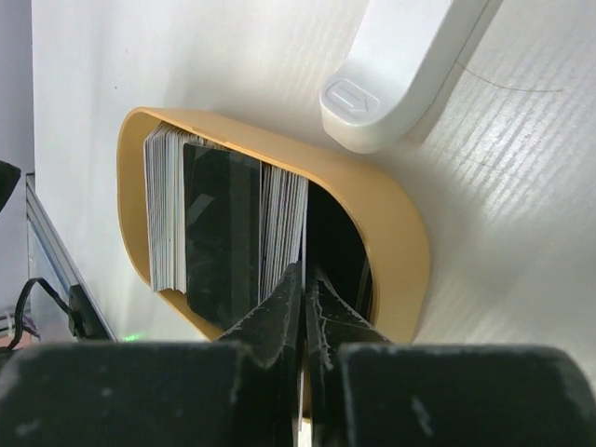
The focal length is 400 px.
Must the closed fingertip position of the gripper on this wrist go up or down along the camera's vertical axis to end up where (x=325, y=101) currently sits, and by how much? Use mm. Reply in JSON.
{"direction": "up", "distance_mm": 59}

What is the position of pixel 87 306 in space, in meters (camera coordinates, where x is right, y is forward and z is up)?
(-0.244, 0.469, -0.097)

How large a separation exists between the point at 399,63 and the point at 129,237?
19.2 centimetres

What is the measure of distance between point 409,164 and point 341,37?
60 mm

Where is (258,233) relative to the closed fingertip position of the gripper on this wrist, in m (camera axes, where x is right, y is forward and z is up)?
(-0.018, 0.011, 0.013)

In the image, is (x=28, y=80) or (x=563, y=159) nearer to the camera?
(x=563, y=159)

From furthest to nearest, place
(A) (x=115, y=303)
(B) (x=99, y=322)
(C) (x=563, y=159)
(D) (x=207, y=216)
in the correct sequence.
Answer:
(B) (x=99, y=322) > (A) (x=115, y=303) > (D) (x=207, y=216) > (C) (x=563, y=159)

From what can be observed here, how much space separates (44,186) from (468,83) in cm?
55.6

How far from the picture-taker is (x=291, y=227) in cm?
15.2

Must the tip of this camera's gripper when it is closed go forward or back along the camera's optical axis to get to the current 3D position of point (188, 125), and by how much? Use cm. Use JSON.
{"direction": "forward", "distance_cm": 2.6}

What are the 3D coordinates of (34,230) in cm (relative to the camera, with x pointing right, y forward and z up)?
(-39.0, 60.3, -1.1)

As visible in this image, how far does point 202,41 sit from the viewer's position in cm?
23.2

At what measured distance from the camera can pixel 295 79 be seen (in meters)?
0.185

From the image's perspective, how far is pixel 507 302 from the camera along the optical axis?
0.134 meters

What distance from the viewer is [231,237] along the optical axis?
0.172 meters

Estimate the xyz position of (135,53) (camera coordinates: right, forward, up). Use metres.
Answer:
(-0.117, 0.291, 0.122)

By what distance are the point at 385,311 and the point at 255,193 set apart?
0.067 meters

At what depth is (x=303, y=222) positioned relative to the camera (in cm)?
14.8

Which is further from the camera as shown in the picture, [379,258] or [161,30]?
[161,30]

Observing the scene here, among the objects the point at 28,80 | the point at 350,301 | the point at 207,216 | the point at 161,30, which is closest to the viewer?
the point at 350,301

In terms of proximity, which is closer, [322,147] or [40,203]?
[322,147]

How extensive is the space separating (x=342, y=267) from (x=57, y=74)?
0.412 metres

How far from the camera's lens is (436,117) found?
141 millimetres

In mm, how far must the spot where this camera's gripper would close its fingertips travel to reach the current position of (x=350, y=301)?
23

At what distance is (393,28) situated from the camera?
0.127 metres

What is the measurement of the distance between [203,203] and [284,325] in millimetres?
105

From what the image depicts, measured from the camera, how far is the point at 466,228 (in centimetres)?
14.0
